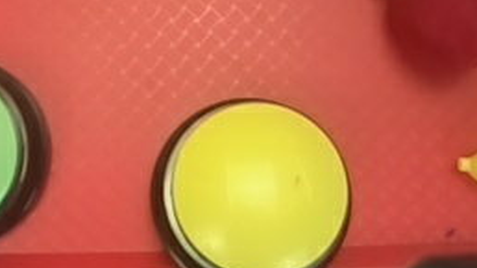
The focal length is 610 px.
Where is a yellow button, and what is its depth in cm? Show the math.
Position in the image: (259, 189)
Edges: (163, 192), (348, 192)
Size in the image = 348 − 163 = 185 px
Real size ≈ 7.5 cm
Depth = focal length × real size ÷ size in the image = 610 × 7.5 ÷ 185 = 24.7 cm
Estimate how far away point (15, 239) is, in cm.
28.5
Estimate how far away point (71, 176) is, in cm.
28.6
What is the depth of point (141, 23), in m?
0.289
